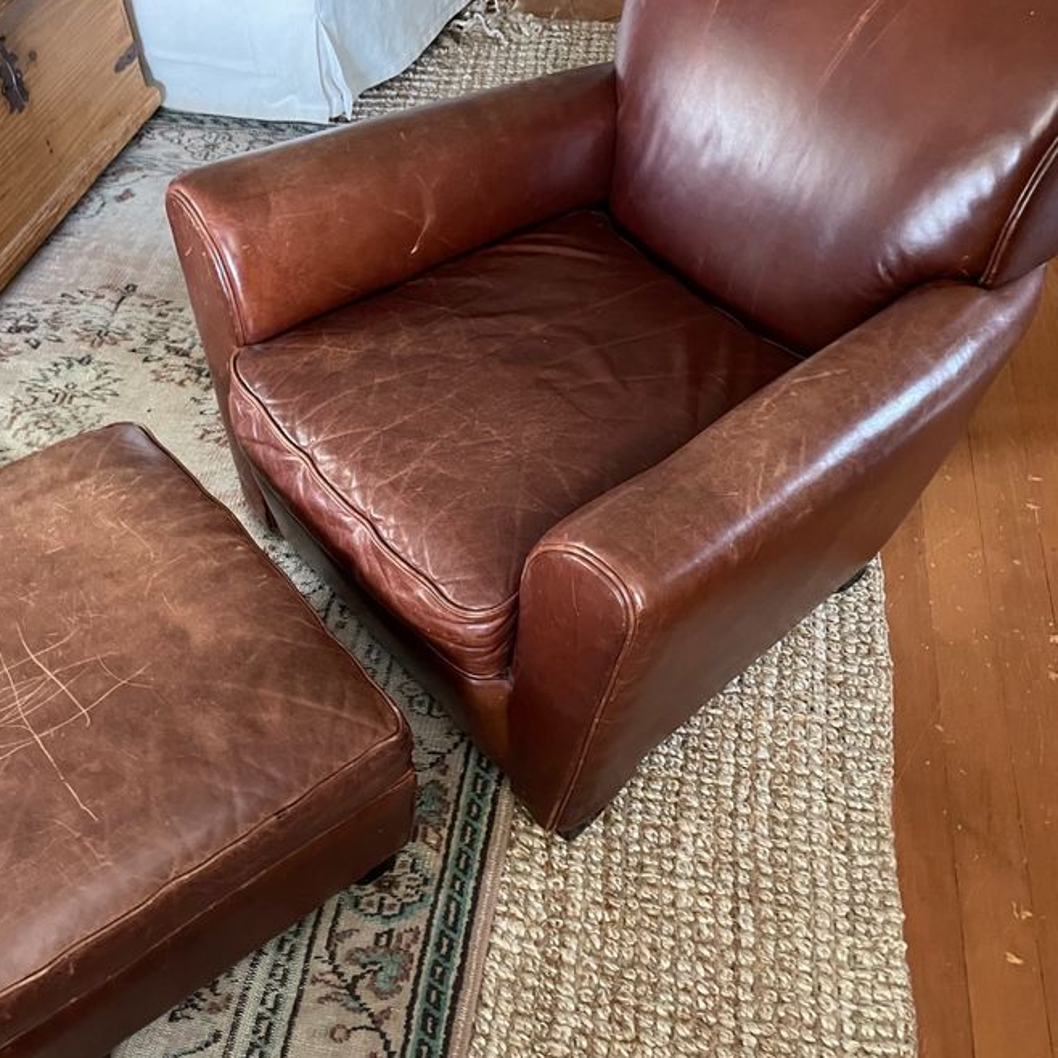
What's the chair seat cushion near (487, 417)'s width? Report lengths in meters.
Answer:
0.48 metres.
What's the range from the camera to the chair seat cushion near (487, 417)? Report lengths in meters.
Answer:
1.47 metres.
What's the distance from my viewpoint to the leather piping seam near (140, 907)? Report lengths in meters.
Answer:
1.20 metres.
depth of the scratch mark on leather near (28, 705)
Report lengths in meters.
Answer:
1.27 metres.
